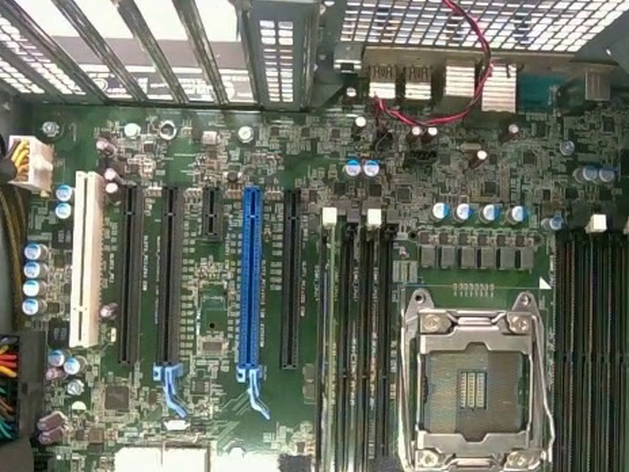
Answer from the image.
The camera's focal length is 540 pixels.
[request] From this vantage point, how far off is point x=258, y=263? Tell me briefly.
[reply] Depth: 27.1 centimetres.
[request] How far into the scene is point x=422, y=208, counting from the camera? Tell me briefly.
[reply] About 28.5 centimetres.
[request] what is distance of point x=202, y=469 to the camera
Tell me briefly.
[reply] I'd estimate 25.9 centimetres.
[request] Work out how far point x=357, y=307 is from the camera's viewpoint. Tell me briefly.
[reply] 27.7 centimetres, roughly.
[request] nearer the camera? point x=23, y=8 or point x=222, y=84
Tell me briefly.
[reply] That's point x=23, y=8.
[request] what is distance between point x=422, y=208 and point x=23, y=8
Tell me briefly.
[reply] Estimated: 19.6 centimetres.
